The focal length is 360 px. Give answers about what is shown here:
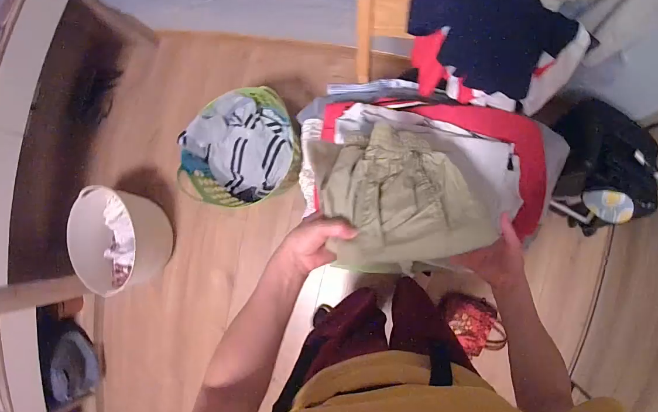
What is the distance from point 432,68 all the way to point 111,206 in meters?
1.253

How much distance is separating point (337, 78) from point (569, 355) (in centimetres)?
145.5

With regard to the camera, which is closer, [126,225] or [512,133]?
[512,133]

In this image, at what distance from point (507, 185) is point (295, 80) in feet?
3.113

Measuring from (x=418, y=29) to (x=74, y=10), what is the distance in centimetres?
133.9

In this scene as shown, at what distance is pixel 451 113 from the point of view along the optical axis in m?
0.668

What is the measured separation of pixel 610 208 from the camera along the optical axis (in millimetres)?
750

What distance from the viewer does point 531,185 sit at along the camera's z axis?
2.081 feet

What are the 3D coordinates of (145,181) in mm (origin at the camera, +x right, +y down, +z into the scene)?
(-803, -93, 1427)

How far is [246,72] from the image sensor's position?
1.346m

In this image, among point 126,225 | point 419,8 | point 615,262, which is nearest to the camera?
point 419,8

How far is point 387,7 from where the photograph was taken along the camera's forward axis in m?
0.525

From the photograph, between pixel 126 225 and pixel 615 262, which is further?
pixel 126 225

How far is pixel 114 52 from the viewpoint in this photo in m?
1.267

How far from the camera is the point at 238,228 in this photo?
1.351 m

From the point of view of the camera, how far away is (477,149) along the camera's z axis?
620 millimetres

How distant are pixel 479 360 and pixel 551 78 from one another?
105.1 centimetres

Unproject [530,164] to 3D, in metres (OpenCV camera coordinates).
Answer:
(0.397, -0.077, 0.627)

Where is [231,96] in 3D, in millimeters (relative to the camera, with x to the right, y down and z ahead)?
(-320, -353, 1105)

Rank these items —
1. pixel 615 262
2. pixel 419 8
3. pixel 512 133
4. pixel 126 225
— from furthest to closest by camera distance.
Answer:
pixel 126 225 → pixel 615 262 → pixel 512 133 → pixel 419 8

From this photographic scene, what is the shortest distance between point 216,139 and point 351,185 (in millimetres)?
811

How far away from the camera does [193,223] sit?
1.378 meters
